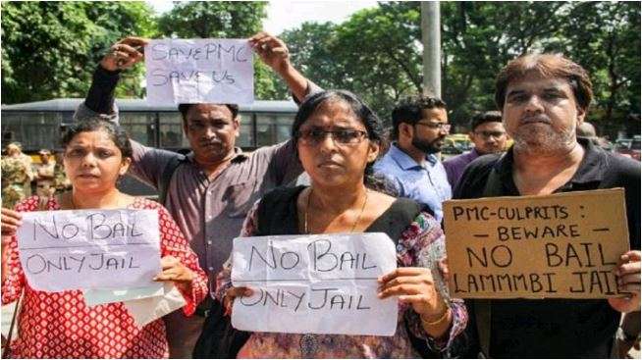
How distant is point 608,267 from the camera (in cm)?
186

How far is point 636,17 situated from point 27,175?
74.7 ft

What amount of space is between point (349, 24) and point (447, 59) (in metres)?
6.53

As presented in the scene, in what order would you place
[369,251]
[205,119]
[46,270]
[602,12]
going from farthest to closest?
[602,12], [205,119], [46,270], [369,251]

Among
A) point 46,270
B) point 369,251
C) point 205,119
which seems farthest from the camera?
point 205,119

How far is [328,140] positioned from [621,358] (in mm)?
1340

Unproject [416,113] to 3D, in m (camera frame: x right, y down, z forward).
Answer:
(0.61, -0.42, 4.35)

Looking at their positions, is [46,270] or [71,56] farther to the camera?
[71,56]

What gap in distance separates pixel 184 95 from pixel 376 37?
3351cm

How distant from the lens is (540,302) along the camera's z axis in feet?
6.79

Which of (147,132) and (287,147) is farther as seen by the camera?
(147,132)

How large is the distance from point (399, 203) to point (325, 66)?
47616mm

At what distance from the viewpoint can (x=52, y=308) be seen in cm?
227

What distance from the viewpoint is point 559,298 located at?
6.62 feet

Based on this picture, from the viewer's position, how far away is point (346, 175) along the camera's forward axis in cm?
195

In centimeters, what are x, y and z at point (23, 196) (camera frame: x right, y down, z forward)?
(-507, 28, 1163)

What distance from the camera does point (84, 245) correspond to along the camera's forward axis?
2.24 meters

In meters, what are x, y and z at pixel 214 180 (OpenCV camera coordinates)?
(-0.46, 0.00, 2.94)

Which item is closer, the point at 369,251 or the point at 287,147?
the point at 369,251

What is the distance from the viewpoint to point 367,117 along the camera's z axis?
2.01m

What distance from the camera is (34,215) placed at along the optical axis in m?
2.23

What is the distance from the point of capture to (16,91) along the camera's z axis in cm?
1834

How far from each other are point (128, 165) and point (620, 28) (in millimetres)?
28681
